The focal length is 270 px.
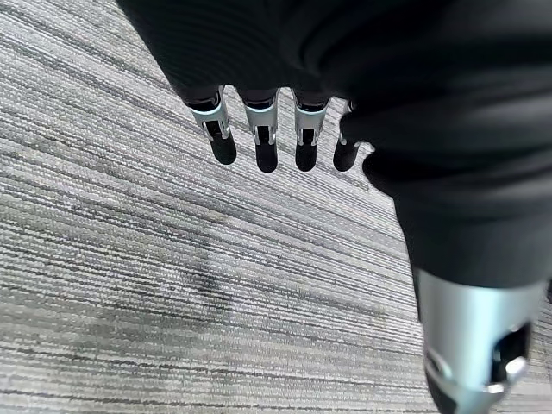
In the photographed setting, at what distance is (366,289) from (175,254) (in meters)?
0.239

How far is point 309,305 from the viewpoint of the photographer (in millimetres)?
302

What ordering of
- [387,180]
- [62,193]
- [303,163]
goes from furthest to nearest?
[62,193] > [303,163] > [387,180]

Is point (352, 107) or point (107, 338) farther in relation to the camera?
point (107, 338)

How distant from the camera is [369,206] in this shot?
395 mm

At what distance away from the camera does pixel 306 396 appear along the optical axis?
0.899 feet

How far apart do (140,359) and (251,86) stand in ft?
0.722

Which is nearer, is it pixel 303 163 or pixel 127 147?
pixel 303 163

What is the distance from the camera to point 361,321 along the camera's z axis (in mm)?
334

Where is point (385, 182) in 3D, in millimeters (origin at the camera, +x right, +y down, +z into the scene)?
(25, -10, 65)

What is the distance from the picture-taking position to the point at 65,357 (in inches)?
7.50

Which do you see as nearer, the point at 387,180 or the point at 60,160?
the point at 387,180

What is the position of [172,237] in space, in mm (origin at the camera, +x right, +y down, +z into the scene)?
(-100, 14, 249)

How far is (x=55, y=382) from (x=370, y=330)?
0.307 meters

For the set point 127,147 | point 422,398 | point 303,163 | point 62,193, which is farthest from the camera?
point 422,398

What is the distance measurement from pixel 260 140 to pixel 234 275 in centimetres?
15.0

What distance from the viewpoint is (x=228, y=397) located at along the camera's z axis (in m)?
0.238

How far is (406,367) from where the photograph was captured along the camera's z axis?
0.351 m

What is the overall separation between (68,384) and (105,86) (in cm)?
24.9

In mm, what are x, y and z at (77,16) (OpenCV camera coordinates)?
(-196, -197, 256)

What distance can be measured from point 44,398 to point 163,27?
23.9cm

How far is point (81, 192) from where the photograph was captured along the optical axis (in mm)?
222

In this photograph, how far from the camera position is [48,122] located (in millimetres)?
223
